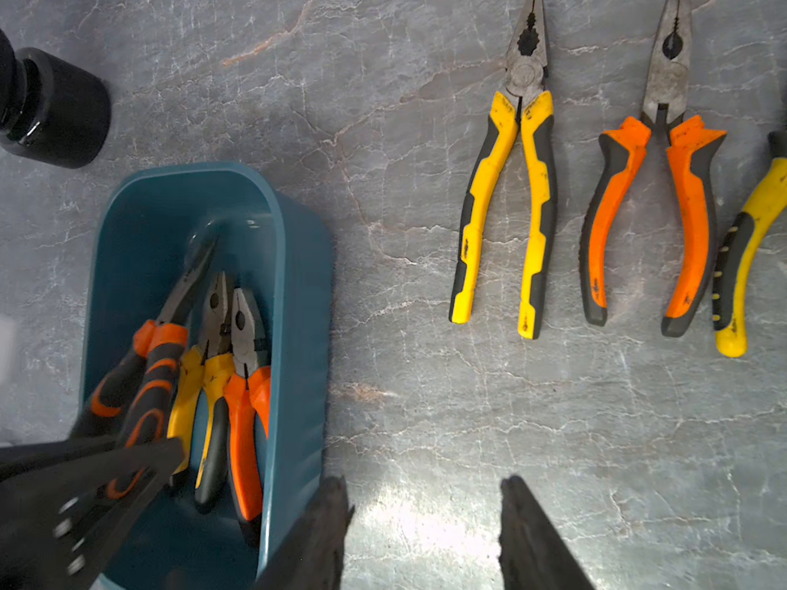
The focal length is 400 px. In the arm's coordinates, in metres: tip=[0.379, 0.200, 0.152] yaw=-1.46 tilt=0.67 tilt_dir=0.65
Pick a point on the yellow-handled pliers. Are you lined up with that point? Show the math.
Yellow-handled pliers: pixel (523, 102)
Spot straight below the gripper: (513, 396)
Error right in the image ≈ 0.010 m
Error up in the image ≈ 0.153 m
Image right, in the arm's axes = (cos(yaw), sin(yaw)) = (cos(-1.46), sin(-1.46)) = (0.111, -0.994)
Image up, in the arm's axes = (-sin(yaw), cos(yaw)) = (0.994, 0.111)
Move = error right · image right + error up · image up = 0.010 · (0.111, -0.994) + 0.153 · (0.994, 0.111) = (0.153, 0.007) m
New position = tip + move = (0.379, 0.200) + (0.153, 0.007) = (0.532, 0.207) m
Length of the move = √(0.153² + 0.007²) = 0.153 m
Lined up (within 0.02 m)? 0.153 ≥ 0.02, so no
